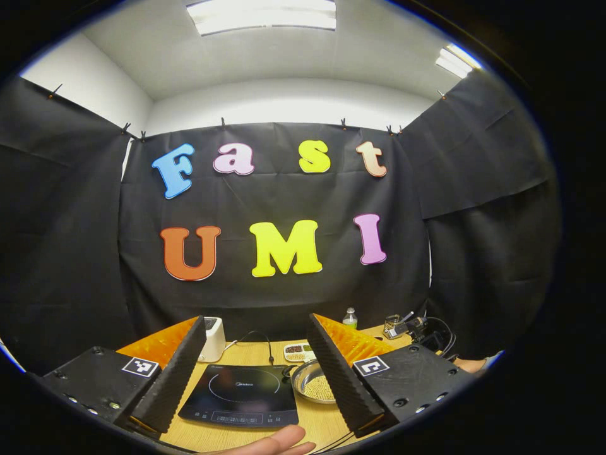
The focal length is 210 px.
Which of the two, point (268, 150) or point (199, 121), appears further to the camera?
point (199, 121)

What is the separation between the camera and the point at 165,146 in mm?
935

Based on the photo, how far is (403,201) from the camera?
111.5cm

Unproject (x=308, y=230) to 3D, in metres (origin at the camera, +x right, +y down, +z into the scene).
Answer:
(0.028, 0.020, 1.015)

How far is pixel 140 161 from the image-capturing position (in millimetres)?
855

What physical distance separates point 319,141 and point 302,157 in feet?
0.604

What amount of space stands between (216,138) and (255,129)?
0.249 metres

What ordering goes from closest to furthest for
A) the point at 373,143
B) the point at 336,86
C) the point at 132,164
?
the point at 132,164
the point at 373,143
the point at 336,86

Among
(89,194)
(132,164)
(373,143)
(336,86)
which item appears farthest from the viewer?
(336,86)

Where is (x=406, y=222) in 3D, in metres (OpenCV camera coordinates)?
(0.612, -0.033, 1.077)

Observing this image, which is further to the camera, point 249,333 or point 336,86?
point 336,86

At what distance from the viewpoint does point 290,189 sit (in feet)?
3.424

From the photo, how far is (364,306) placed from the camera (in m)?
0.918

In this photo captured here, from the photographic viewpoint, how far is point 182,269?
0.798m

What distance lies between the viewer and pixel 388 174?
1154 millimetres

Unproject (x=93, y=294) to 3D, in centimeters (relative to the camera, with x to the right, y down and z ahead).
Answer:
(-85.6, 33.0, 45.0)

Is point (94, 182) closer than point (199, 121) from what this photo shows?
Yes

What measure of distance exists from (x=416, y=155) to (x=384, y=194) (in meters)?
0.450

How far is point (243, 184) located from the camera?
0.994 m

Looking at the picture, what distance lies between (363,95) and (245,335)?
240.1 cm

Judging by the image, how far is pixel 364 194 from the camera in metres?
1.111

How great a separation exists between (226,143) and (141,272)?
94.2 centimetres

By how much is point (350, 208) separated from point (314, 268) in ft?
1.340
